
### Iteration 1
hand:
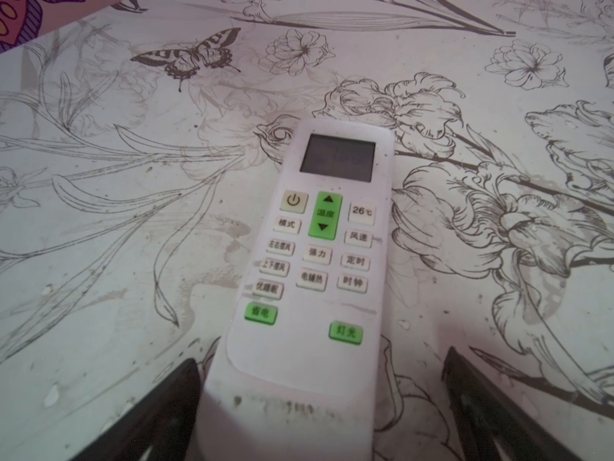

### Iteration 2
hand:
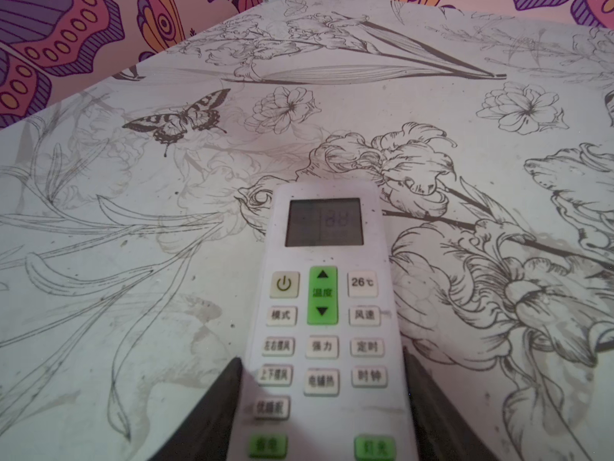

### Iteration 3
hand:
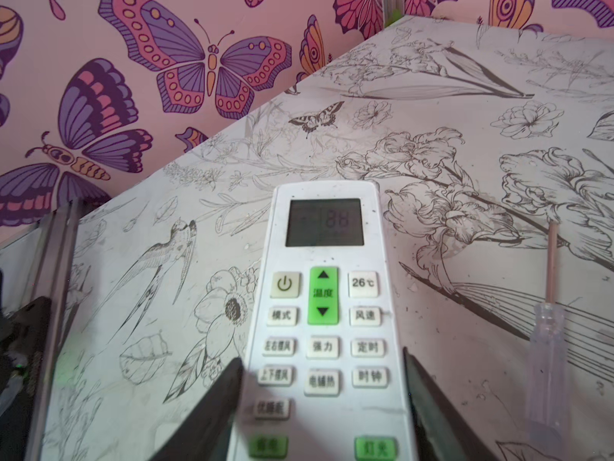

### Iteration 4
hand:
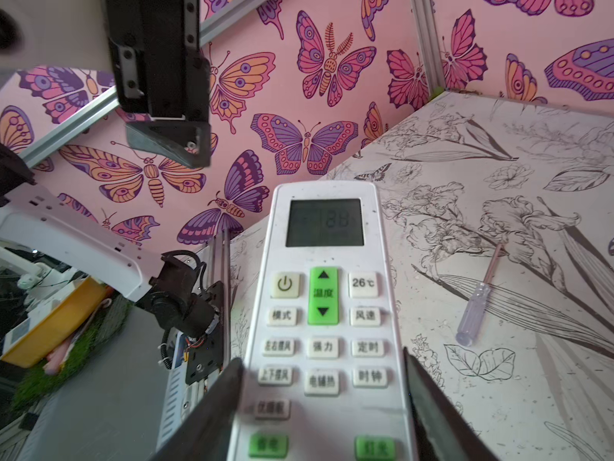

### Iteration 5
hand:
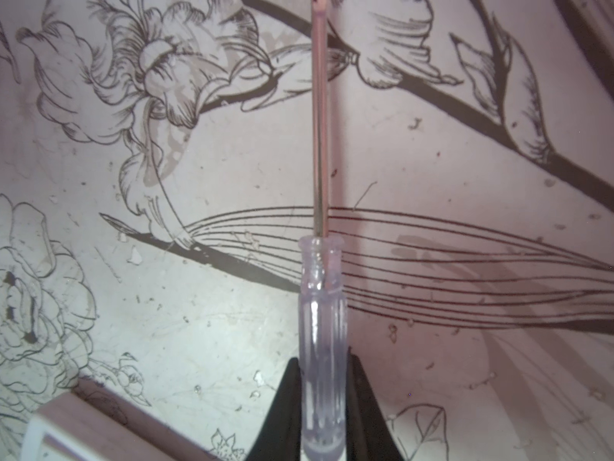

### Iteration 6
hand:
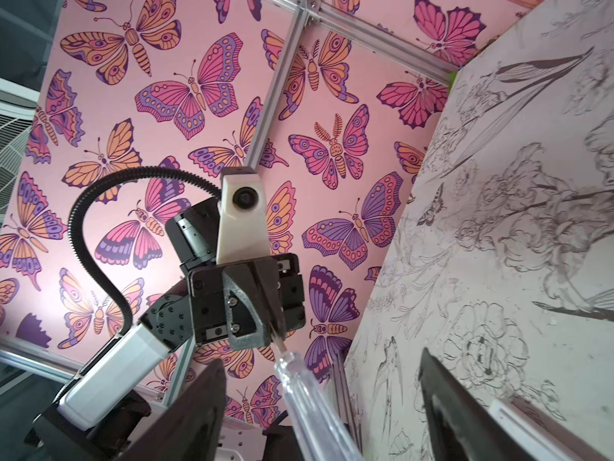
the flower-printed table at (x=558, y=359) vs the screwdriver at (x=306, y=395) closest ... screwdriver
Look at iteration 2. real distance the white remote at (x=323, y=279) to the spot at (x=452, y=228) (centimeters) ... 7.8
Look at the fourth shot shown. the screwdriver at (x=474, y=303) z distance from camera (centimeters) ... 29.8
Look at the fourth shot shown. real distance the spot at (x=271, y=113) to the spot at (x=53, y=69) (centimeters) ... 42.9
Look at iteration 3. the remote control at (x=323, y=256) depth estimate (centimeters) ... 11.0
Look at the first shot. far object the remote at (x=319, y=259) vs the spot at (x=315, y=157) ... spot at (x=315, y=157)
